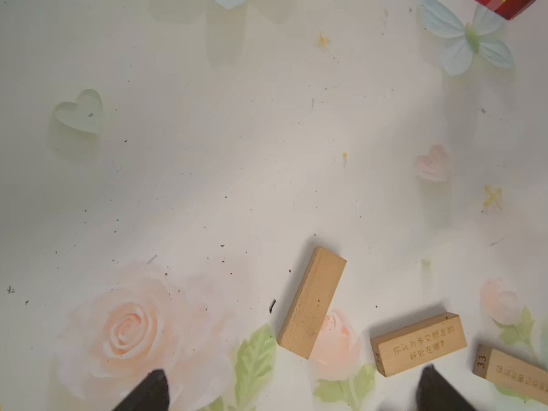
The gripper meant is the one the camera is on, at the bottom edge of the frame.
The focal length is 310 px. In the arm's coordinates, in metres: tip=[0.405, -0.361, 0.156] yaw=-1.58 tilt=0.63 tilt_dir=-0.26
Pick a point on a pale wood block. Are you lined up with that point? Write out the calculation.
Pale wood block: pixel (313, 296)
Spot straight below the gripper: (263, 311)
Offset right in the image ~ 0.037 m
Offset up in the image ~ 0.010 m
Image right, in the arm's axes = (cos(yaw), sin(yaw)) = (cos(-1.58), sin(-1.58)) = (-0.009, -1.000)
Image up, in the arm's axes = (-sin(yaw), cos(yaw)) = (1.000, -0.009)
Move = offset right * image right + offset up * image up = 0.037 * (-0.009, -1.000) + 0.010 * (1.000, -0.009) = (0.010, -0.037) m
Target = tip + move = (0.405, -0.361) + (0.010, -0.037) = (0.415, -0.398) m
Length of the move = sqrt(0.010**2 + (-0.037)**2) = 0.038 m
Lined up (within 0.02 m)? 0.038 >= 0.02, so no
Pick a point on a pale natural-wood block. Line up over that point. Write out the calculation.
Pale natural-wood block: pixel (501, 368)
Spot straight below the gripper: (263, 311)
Offset right in the image ~ 0.197 m
Offset up in the image ~ -0.048 m
Image right, in the arm's axes = (cos(yaw), sin(yaw)) = (cos(-1.58), sin(-1.58)) = (-0.009, -1.000)
Image up, in the arm's axes = (-sin(yaw), cos(yaw)) = (1.000, -0.009)
Move = offset right * image right + offset up * image up = 0.197 * (-0.009, -1.000) + (-0.048) * (1.000, -0.009) = (-0.050, -0.197) m
Target = tip + move = (0.405, -0.361) + (-0.050, -0.197) = (0.355, -0.558) m
Length of the move = sqrt((-0.050)**2 + (-0.197)**2) = 0.203 m
Lined up before the move (within 0.02 m)? 0.203 >= 0.02, so no
